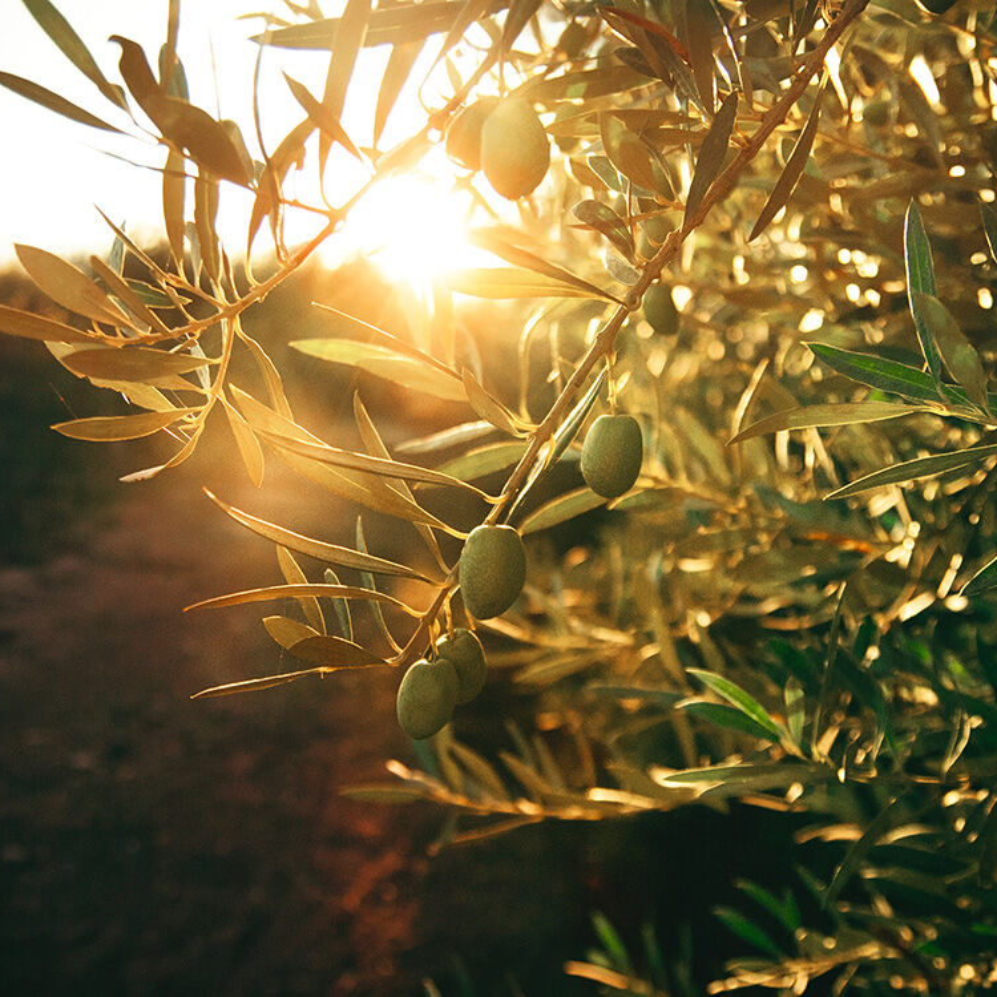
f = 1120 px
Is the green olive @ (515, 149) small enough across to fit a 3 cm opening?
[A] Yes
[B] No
[A]

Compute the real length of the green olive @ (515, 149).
2.2 cm.

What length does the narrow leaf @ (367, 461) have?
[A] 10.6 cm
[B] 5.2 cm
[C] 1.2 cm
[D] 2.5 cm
[B]

